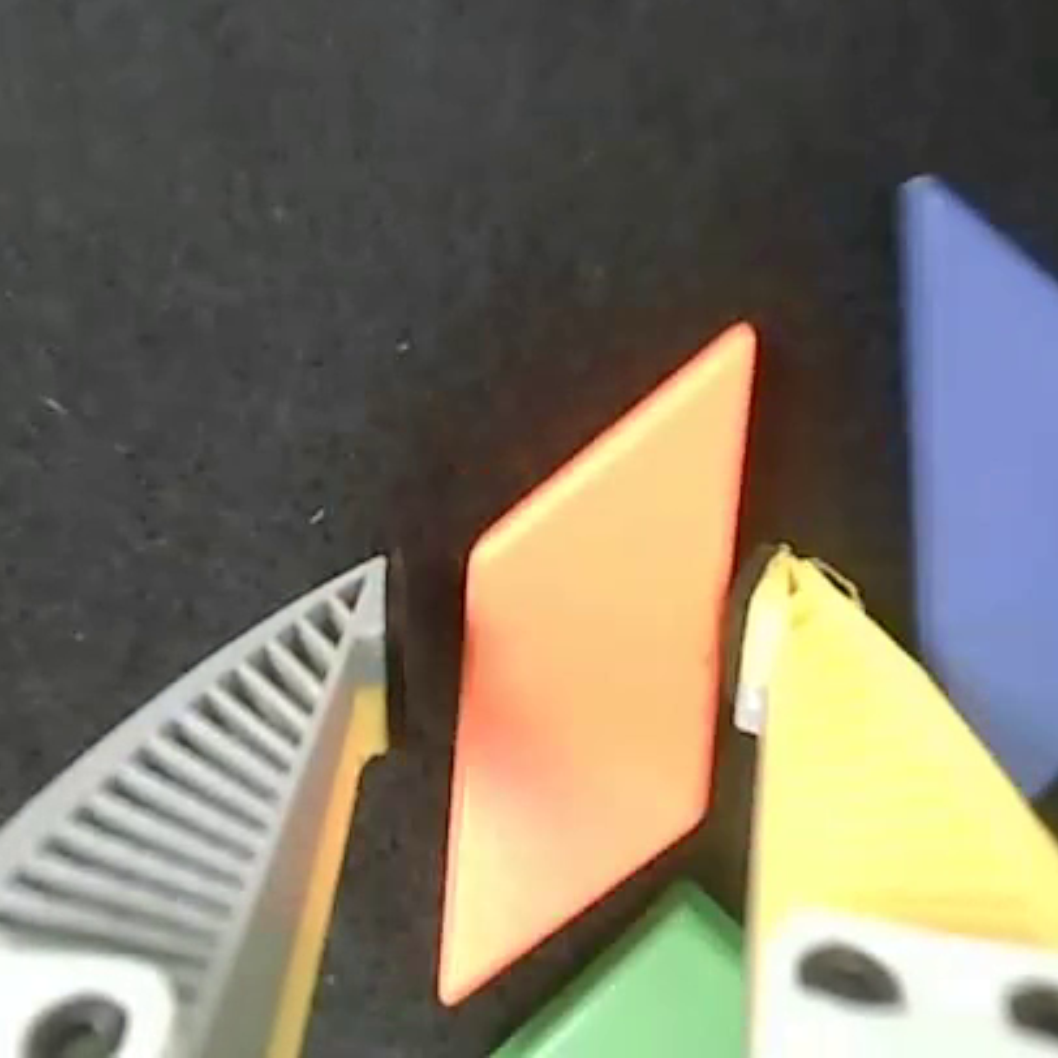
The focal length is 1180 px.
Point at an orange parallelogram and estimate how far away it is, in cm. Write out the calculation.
Location: (598, 587)
Opposite edges: (464, 649), (717, 676)
Size in the image = √((717 − 464)² + (676 − 649)²) = 254 px
Real size ≈ 2.5 cm
Distance = focal length × real size / size in the image = 1180 × 2.5 / 254 = 11.6 cm
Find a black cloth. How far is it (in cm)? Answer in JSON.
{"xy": [181, 204], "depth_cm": 11.6}
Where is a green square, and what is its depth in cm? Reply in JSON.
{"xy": [660, 994], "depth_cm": 12.1}
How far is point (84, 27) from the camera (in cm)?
11.6
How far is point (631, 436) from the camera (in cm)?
11.4
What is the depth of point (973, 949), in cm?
7.4
